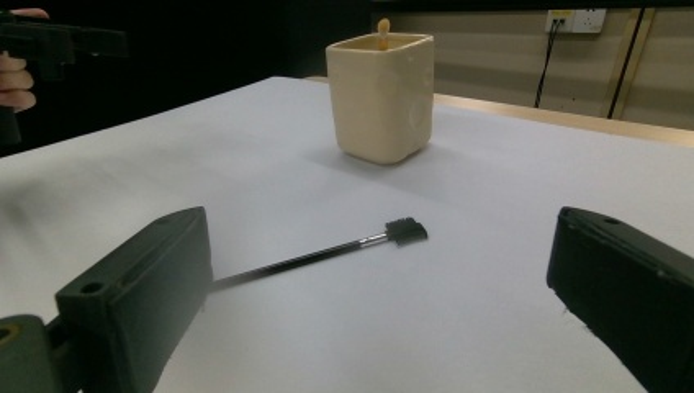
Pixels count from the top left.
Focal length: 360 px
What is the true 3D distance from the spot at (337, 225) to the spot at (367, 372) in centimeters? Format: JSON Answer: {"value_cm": 12.5}
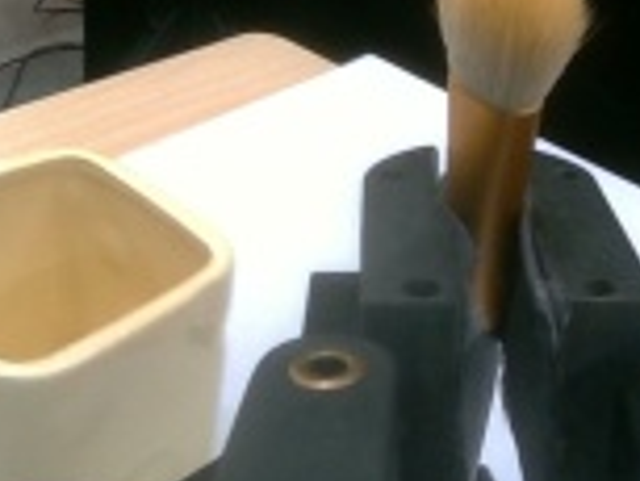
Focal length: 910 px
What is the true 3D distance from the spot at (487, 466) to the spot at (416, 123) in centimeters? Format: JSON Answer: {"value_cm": 27.0}
